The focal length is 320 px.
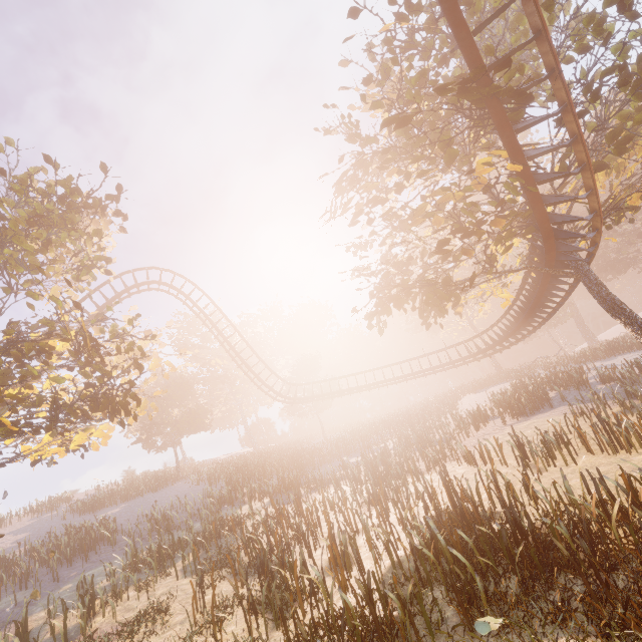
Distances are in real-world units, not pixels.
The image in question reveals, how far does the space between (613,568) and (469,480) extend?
20.7ft

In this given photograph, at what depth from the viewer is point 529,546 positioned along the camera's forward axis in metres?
6.36

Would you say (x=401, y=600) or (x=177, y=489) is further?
(x=177, y=489)

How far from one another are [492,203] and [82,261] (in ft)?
51.8

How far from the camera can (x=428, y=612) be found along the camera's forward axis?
6.05m

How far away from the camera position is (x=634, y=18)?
24.9ft

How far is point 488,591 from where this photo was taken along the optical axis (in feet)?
18.9

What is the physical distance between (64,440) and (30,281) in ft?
21.3

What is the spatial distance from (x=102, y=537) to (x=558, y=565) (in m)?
23.4

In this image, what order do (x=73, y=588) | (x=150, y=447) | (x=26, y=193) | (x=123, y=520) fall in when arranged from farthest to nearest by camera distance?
(x=150, y=447)
(x=123, y=520)
(x=73, y=588)
(x=26, y=193)

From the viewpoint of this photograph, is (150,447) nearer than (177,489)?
No

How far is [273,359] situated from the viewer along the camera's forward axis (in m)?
54.3

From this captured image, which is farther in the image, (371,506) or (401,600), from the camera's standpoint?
(371,506)

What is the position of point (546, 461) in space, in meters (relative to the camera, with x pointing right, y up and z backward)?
(7.45, -4.66, -10.62)

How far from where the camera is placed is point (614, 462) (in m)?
9.34

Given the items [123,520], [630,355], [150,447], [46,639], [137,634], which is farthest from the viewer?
[150,447]

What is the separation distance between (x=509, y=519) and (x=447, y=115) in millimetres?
13499

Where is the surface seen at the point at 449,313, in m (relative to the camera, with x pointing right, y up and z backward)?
(31.07, 1.81, -77.38)

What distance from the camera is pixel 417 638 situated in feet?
17.3

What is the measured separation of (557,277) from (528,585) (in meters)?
12.8

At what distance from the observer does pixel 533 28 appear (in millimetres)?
7551

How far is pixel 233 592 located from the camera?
30.8 feet

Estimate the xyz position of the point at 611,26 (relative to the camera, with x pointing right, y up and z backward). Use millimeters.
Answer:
(9513, 9645, -10516)
